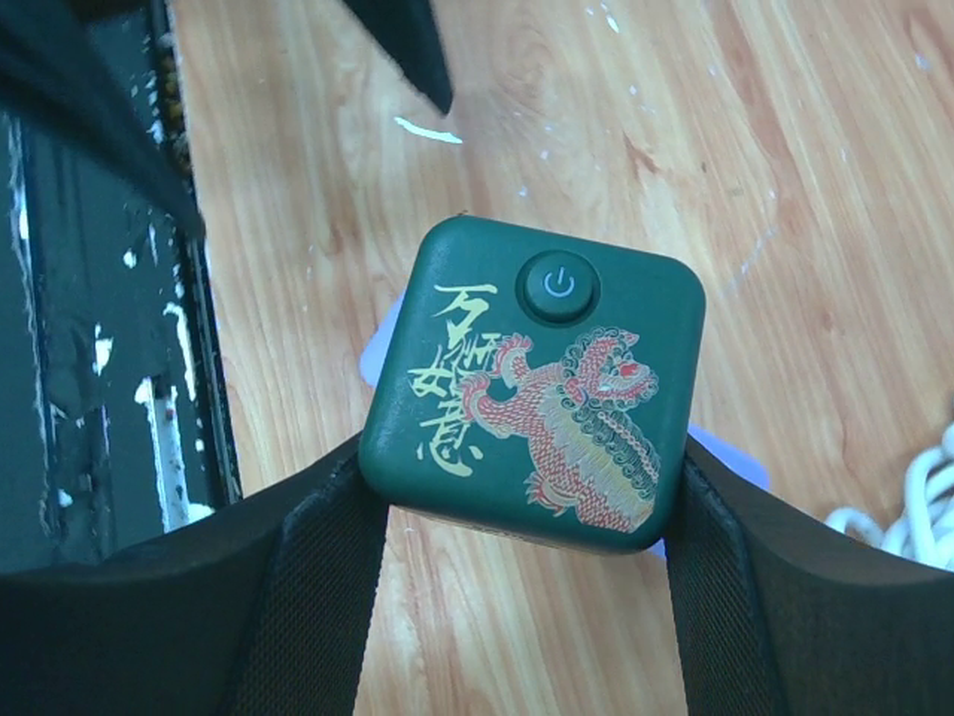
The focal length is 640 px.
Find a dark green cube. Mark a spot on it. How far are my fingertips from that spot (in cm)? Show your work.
Where the fingertips would meet: at (525, 438), depth ≈ 14.9 cm
Dark green cube: at (528, 424), depth ≈ 11.0 cm
Ahead = object depth − fingertip depth = 11.0 − 14.9 = -3.9 cm
Right of the fingertips ≈ 0.2 cm
Down from the fingertips ≈ -0.8 cm
Straight-line distance = √(ahead² + right² + down²) = √((-3.9)² + 0.2² + (-0.8)²) = 4.0 cm
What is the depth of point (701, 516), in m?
0.102
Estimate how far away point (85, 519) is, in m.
0.260
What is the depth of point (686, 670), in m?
0.114
